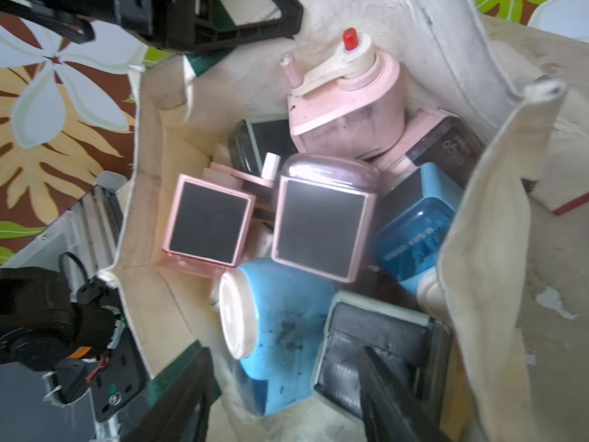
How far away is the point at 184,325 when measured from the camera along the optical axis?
16.5 cm

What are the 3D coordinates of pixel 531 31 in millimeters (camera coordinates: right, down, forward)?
(363, -273, 396)

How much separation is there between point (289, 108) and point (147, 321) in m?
0.177

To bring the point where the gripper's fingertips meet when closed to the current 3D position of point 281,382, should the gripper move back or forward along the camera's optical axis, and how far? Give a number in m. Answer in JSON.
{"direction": "forward", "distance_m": 0.048}

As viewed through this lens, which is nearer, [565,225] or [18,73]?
[565,225]

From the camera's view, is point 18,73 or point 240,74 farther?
point 18,73

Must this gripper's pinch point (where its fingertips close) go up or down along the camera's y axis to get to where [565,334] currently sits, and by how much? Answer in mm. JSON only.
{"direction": "down", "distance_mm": 48}

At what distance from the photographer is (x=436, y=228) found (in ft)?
0.462

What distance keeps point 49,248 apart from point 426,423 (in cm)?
65.1

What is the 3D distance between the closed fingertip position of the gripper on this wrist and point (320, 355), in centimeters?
4.8

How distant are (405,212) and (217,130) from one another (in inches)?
6.66

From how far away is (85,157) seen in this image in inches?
18.22

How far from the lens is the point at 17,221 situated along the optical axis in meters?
0.453

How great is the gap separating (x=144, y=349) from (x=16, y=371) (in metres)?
0.445

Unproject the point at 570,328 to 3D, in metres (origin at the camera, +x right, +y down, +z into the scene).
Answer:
(0.256, 0.093, 0.241)

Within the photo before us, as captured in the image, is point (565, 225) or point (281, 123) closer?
point (281, 123)

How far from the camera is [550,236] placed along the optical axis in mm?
276

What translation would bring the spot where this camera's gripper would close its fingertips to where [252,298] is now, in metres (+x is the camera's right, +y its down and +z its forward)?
(-0.020, -0.010, 0.041)

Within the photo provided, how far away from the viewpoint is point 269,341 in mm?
137

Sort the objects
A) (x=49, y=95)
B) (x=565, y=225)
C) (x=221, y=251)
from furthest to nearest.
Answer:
(x=49, y=95)
(x=565, y=225)
(x=221, y=251)

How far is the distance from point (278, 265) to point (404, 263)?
3.01 inches

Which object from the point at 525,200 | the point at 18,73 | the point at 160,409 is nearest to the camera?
the point at 160,409

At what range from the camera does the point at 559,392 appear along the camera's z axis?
226 millimetres

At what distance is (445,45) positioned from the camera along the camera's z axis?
13.0 centimetres

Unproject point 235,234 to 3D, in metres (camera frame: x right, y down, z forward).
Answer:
(-0.041, 0.009, 0.168)

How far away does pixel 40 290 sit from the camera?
25.3cm

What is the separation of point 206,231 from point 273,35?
130 mm
